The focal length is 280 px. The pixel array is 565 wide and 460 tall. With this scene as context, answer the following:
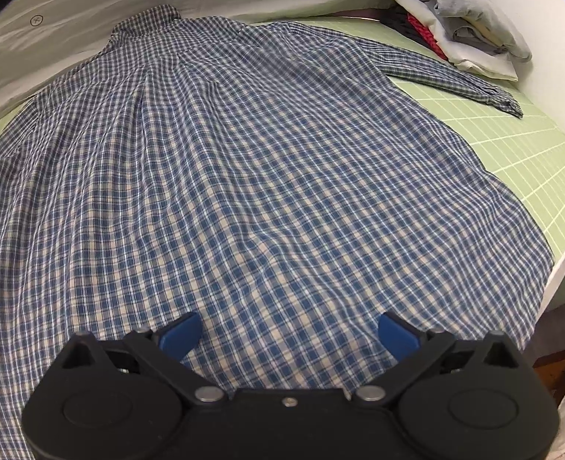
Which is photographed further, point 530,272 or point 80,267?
point 530,272

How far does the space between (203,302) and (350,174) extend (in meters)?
0.149

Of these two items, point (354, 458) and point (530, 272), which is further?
point (530, 272)

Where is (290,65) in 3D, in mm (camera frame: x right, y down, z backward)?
(8, -199, -290)

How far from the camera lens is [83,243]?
0.503 ft

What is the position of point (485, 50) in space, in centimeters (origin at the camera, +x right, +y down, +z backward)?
(45.5, -42.6, -39.9)

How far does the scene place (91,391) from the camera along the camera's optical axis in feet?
0.150

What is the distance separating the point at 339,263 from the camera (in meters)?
0.172

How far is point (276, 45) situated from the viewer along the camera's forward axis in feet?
1.054

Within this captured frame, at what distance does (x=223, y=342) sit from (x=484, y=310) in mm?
183

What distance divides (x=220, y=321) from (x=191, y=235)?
0.199 ft

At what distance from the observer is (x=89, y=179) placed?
17.9 centimetres

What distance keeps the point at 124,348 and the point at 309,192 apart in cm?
16.3

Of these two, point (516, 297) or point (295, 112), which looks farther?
point (295, 112)

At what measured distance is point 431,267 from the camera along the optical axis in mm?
173

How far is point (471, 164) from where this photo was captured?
23.9 cm

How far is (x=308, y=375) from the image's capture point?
12.8 centimetres

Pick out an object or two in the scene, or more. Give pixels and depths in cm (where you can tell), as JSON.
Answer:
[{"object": "plaid shirt", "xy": [231, 182], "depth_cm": 19.1}, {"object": "green grid mat", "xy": [526, 152]}]
